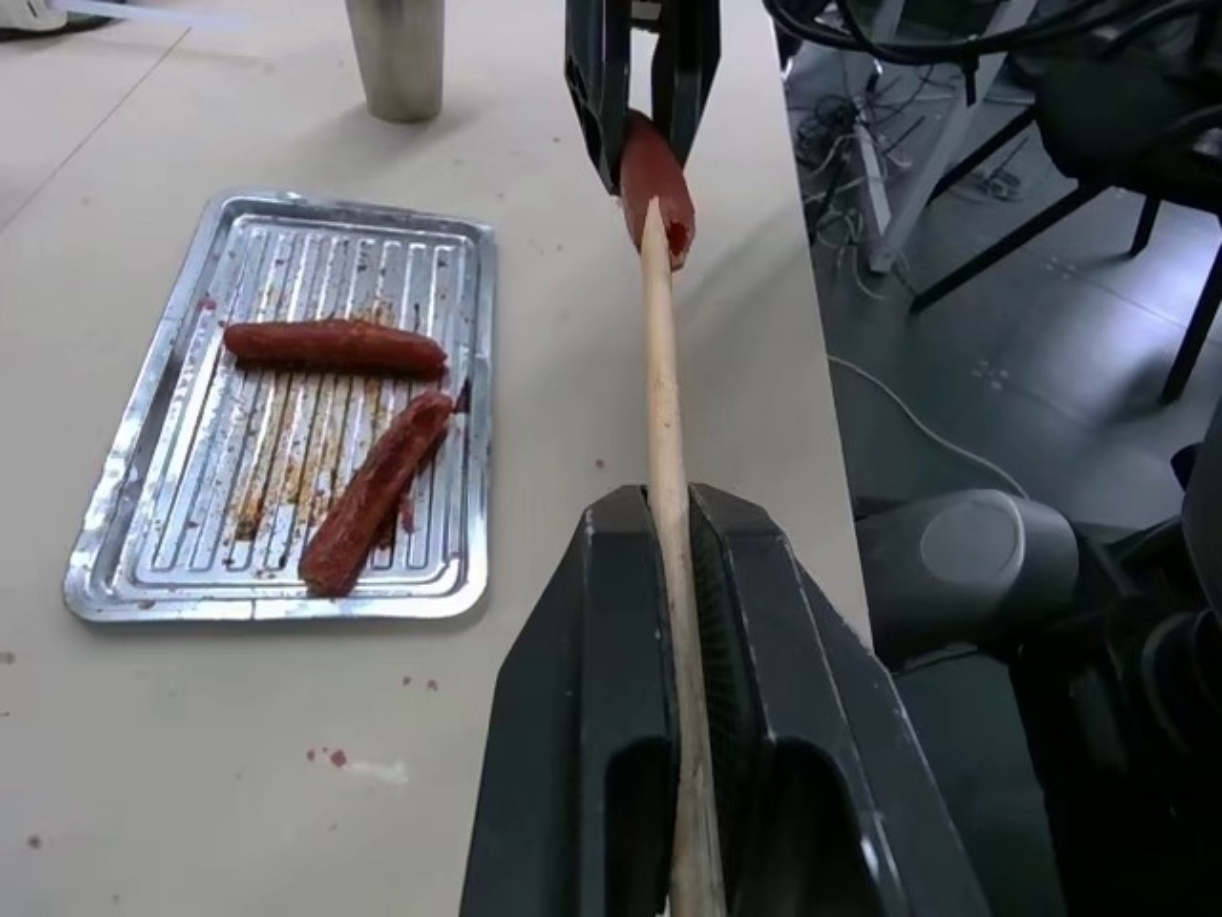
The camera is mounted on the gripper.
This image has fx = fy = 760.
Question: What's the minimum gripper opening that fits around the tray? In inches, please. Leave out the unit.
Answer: 5.4

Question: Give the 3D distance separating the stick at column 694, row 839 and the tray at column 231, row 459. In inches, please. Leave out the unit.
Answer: 10.3

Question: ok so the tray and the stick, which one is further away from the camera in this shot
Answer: tray

